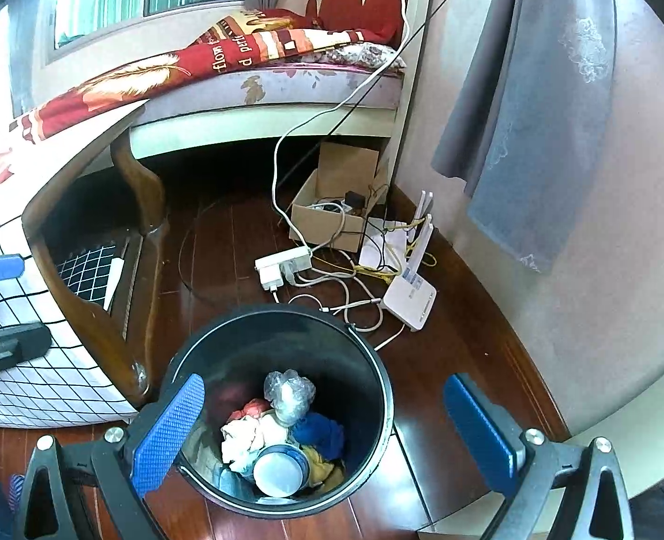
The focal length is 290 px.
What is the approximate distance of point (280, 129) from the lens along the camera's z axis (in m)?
0.729

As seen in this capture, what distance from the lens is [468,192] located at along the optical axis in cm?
47.6

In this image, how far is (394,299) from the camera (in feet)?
2.072

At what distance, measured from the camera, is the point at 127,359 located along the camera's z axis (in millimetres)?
359

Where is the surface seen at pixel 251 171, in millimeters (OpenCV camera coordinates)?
(-333, -418, 1130)

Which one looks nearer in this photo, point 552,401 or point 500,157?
point 500,157

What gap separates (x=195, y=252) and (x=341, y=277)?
41.7 cm

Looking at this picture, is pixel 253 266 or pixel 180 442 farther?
pixel 253 266

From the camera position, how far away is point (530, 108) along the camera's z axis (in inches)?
10.70

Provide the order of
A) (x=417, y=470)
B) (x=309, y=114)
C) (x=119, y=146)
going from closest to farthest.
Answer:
(x=417, y=470) < (x=119, y=146) < (x=309, y=114)

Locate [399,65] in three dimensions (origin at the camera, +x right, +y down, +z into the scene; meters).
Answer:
(0.192, -0.581, 0.647)

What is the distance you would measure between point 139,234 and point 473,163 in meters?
0.808

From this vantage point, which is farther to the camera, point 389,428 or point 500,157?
point 500,157

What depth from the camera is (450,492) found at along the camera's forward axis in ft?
1.213

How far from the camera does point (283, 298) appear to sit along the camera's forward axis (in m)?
0.657

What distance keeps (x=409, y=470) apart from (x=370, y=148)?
0.911 metres

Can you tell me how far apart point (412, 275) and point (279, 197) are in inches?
21.72

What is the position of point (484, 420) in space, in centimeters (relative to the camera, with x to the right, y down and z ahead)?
(4.9, 4.6, 7.2)

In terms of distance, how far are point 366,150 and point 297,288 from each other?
19.88 inches

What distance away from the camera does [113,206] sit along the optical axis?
0.731m

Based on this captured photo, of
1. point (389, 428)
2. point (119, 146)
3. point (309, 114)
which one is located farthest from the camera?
point (309, 114)

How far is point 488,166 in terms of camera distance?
0.371m

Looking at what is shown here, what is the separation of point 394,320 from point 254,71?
703 millimetres
